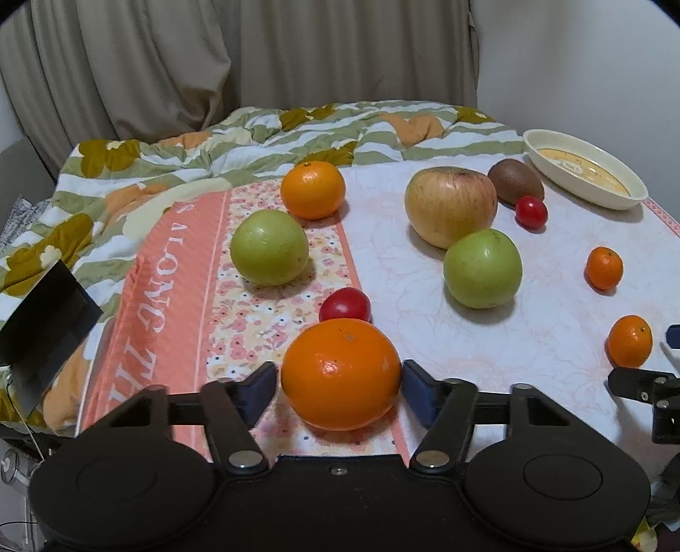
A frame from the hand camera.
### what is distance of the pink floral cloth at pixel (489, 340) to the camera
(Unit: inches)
7.3

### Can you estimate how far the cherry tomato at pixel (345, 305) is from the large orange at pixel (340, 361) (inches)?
2.2

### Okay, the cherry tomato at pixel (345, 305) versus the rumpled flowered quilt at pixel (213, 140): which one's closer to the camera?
cherry tomato

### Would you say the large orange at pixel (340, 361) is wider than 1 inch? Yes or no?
yes

